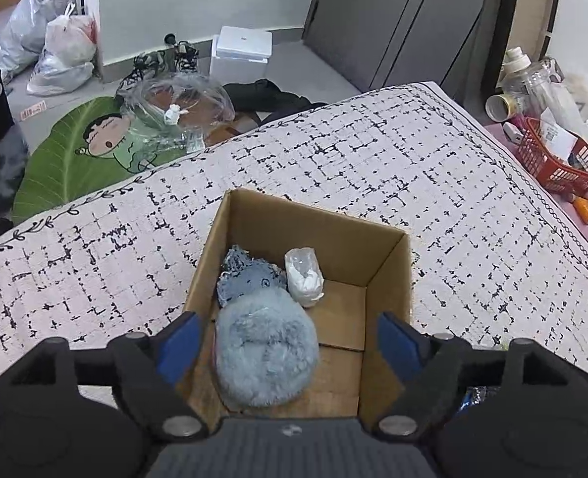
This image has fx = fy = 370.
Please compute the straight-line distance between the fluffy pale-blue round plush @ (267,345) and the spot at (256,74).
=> 1.086 metres or so.
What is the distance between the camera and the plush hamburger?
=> I'd need a view that shows the plush hamburger, and this one doesn't.
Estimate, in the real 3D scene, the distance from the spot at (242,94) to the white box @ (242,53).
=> Somewhere around 0.154 metres.
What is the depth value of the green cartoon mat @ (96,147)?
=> Estimated at 0.911 metres.
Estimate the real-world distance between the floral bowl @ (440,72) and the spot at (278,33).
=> No floral bowl in view, so I can't say.
